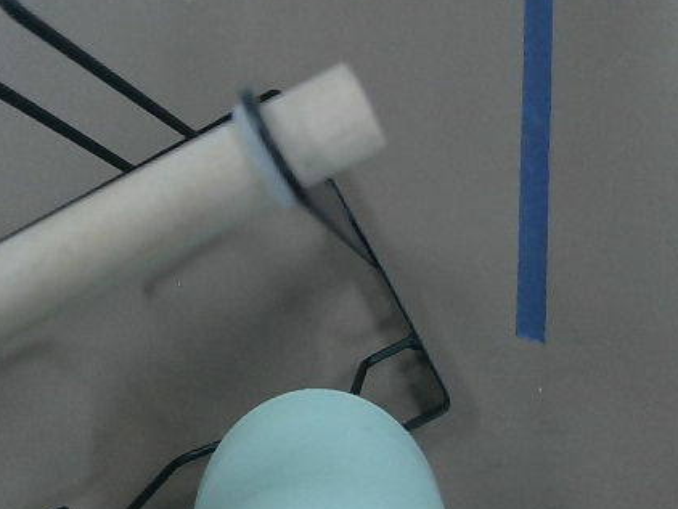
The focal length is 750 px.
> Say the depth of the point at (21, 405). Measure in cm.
I'd say 28 cm.
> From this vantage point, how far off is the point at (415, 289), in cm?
28 cm, roughly.
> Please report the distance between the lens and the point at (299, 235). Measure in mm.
Maybe 281 mm.
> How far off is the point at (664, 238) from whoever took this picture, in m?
0.27 m or so.
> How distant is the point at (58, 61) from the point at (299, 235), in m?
Somewhere around 0.12 m.
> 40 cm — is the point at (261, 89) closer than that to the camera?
Yes
